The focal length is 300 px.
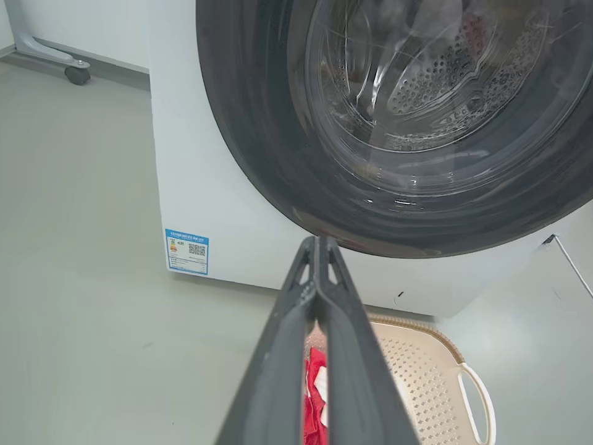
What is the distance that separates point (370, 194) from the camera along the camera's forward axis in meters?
0.433

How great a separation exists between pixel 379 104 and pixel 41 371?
1.853 ft

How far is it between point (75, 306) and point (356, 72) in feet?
1.715

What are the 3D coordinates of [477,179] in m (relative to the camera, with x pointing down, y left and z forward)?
(-0.058, -0.243, 0.393)

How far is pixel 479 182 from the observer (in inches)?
15.52

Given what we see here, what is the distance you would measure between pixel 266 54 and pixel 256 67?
1.7 centimetres

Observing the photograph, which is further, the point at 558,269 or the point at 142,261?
the point at 558,269

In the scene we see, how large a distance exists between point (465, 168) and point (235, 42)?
0.317 metres

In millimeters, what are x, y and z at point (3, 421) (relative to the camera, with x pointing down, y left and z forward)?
(239, 355, 349)

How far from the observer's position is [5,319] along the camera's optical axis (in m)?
0.423

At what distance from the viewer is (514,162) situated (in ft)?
1.212

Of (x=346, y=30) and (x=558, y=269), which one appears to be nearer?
(x=346, y=30)

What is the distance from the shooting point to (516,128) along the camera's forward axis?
1.195 feet

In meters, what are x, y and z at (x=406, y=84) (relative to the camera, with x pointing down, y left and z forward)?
(-0.172, -0.137, 0.377)

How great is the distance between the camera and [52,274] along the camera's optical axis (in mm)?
486

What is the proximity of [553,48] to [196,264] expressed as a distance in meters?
0.595

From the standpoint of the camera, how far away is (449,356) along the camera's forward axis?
437 mm

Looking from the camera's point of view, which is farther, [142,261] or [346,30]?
[142,261]

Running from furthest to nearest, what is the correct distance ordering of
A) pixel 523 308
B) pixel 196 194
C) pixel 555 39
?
pixel 523 308
pixel 196 194
pixel 555 39

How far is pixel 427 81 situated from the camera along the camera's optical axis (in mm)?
373

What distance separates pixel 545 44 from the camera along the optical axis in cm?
31.6

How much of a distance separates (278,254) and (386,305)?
1.023 feet

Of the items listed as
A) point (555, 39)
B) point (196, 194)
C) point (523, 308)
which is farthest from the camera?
point (523, 308)
